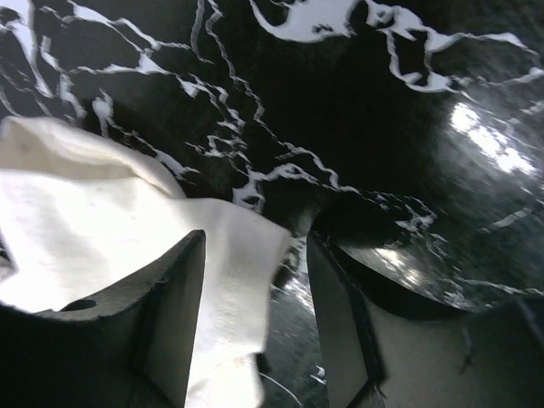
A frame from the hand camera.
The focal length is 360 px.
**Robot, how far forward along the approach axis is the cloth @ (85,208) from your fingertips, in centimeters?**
1.2 cm

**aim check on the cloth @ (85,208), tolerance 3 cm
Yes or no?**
no

